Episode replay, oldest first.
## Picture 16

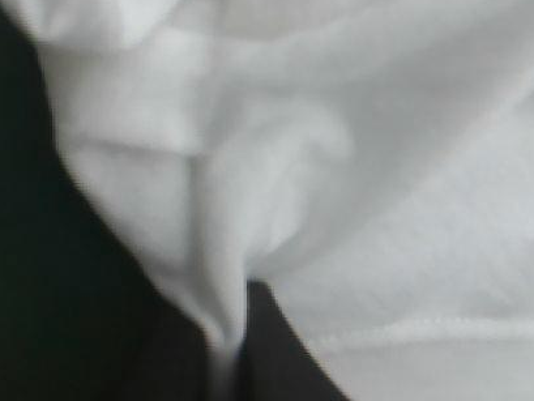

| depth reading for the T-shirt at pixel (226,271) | 11 cm |
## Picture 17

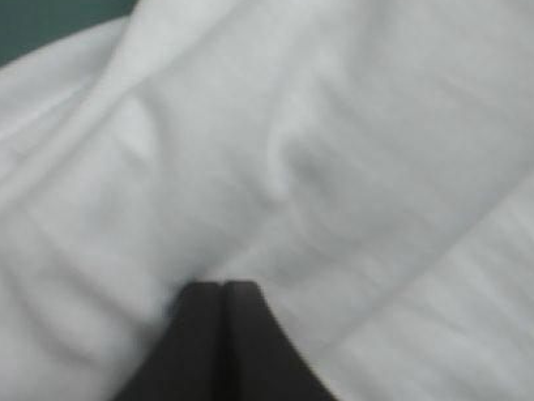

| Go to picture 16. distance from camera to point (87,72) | 10 cm |
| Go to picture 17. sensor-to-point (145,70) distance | 12 cm |
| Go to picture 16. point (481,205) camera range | 12 cm |
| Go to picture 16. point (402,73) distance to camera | 11 cm |
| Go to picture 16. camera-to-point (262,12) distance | 10 cm |
